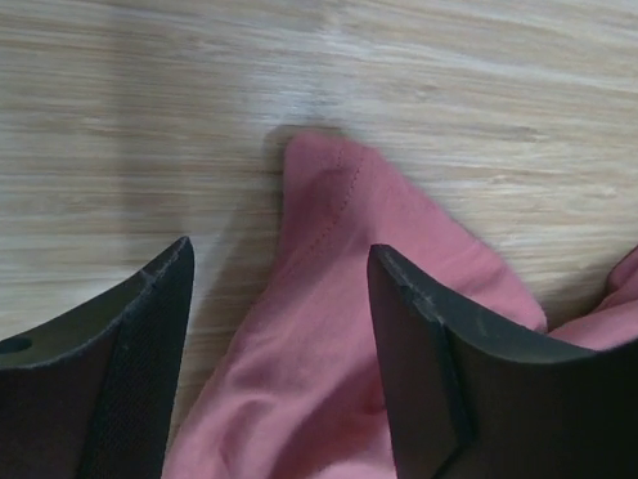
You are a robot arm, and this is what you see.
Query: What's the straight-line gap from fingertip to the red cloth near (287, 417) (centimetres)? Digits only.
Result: 6.8
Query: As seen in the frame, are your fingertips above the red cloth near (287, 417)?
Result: yes
